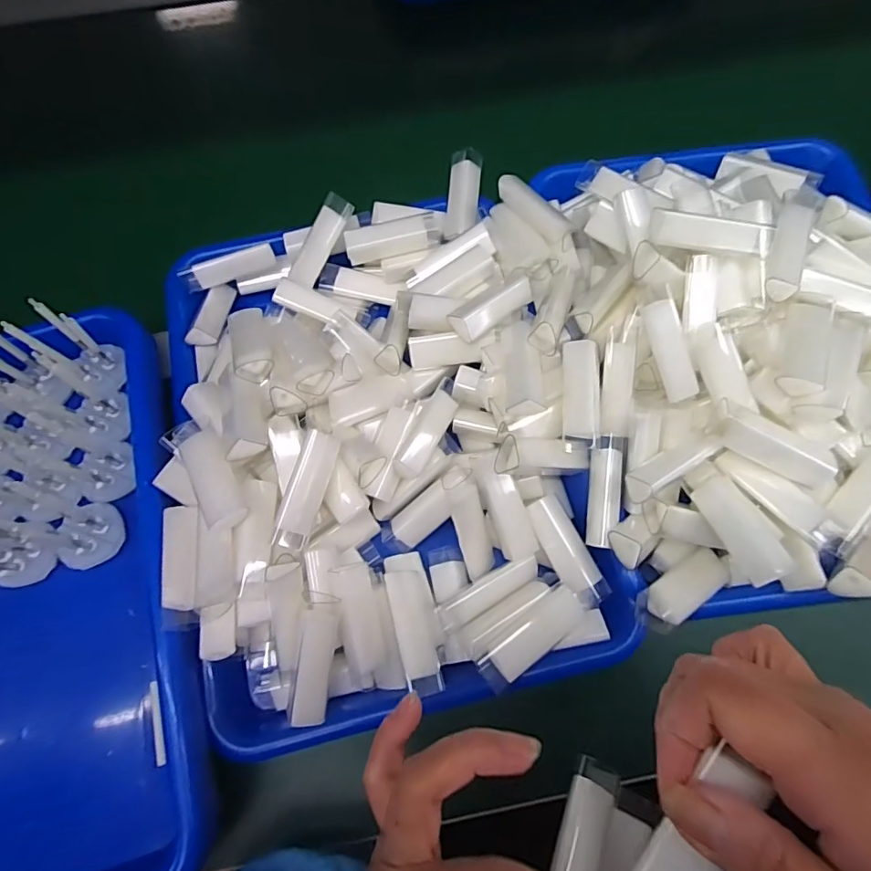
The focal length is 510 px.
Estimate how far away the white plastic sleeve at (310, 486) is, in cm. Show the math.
Edge pixels: (320, 431), (276, 559)
Physical size: about 7.4 cm
Size in the image = sqrt((320 - 276)^2 + (559 - 431)^2) = 135 px
Depth = focal length * physical size / size in the image = 510 * 7.4 / 135 = 28.0 cm
